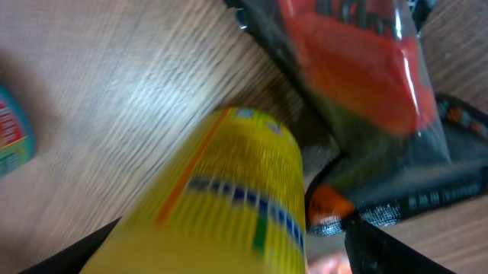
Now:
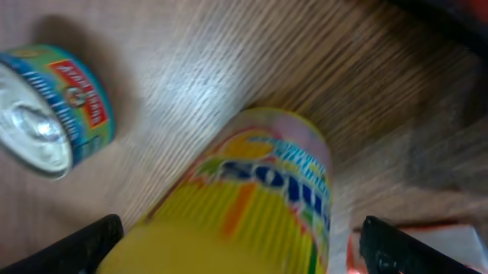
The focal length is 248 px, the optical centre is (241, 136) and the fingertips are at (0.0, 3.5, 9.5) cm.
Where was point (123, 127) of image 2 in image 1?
[43, 143]
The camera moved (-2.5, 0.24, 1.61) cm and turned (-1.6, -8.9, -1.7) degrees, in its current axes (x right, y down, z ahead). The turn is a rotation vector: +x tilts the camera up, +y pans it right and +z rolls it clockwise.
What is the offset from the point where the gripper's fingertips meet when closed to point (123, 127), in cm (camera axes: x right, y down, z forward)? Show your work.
Same point in image 1: (43, 143)
Lens distortion: small, but the parallax is too slight for a reliable depth
Depth by eye ≈ 15.6 cm
Right of the camera = (x - centre x) · depth / focal length = (123 - 241) · 15.6 / 248 = -7.4 cm
Down from the camera = (y - centre y) · depth / focal length = (127 - 136) · 15.6 / 248 = -0.6 cm
From the fingertips = (right, down, depth) - fingertips = (-7.4, -0.6, 15.6) - (0.0, 3.5, 9.5) = (-7.4, -4.1, 6.1) cm
If I closed now, would that point be between the fingertips? no
